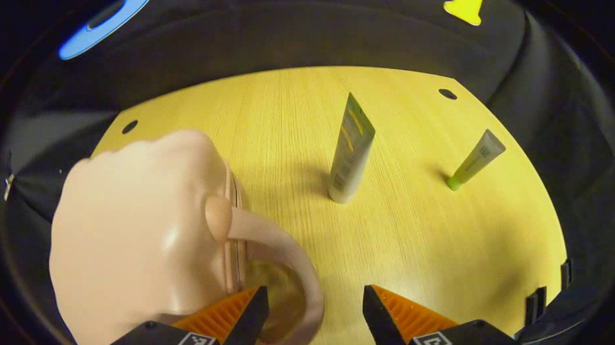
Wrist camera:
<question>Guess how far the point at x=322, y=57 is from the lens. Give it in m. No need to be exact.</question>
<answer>0.43</answer>
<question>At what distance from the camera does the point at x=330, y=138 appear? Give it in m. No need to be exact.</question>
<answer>0.32</answer>
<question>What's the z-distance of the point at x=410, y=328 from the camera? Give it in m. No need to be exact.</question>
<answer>0.06</answer>
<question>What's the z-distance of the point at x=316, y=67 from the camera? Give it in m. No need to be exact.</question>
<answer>0.46</answer>
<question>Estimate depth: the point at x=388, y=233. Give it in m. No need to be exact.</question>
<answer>0.23</answer>
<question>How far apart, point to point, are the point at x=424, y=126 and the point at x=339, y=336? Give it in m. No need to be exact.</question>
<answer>0.40</answer>
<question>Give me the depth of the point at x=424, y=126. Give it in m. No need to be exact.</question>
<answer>0.35</answer>
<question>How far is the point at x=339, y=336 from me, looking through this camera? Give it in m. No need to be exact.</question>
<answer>0.15</answer>
